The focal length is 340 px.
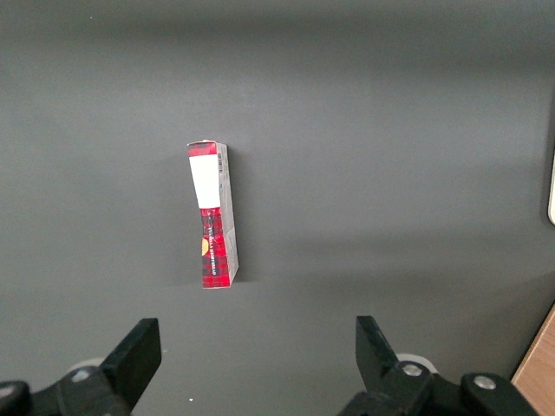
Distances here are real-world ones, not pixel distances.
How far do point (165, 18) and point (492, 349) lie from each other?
0.753 meters

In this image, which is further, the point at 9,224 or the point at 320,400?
the point at 320,400

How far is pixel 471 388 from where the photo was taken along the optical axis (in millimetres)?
90

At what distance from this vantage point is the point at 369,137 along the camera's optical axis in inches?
20.11

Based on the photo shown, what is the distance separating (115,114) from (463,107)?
0.524 meters

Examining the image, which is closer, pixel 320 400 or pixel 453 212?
pixel 453 212

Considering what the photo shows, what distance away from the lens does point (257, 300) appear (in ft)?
1.841

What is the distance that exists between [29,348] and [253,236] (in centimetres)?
44.0

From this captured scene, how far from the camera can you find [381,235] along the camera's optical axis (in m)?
0.541

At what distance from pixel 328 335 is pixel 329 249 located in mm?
156

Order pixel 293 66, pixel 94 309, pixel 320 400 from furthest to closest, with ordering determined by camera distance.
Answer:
1. pixel 320 400
2. pixel 94 309
3. pixel 293 66

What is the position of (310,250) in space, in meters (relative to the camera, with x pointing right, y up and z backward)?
(0.049, -0.061, -0.546)

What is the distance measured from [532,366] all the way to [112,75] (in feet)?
2.663

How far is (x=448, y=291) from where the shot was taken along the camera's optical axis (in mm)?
559

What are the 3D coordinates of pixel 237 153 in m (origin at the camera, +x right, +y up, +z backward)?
(-0.065, 0.090, -0.516)

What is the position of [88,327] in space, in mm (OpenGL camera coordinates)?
(-328, -196, -572)

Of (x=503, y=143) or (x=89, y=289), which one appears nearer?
(x=503, y=143)

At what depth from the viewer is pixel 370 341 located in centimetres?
11.7

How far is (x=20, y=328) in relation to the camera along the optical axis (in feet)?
1.874

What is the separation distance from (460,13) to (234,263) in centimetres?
48.9

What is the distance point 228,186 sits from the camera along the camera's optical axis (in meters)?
0.496

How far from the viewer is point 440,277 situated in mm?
554

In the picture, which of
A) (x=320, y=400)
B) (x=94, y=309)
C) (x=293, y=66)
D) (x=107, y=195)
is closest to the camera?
(x=293, y=66)
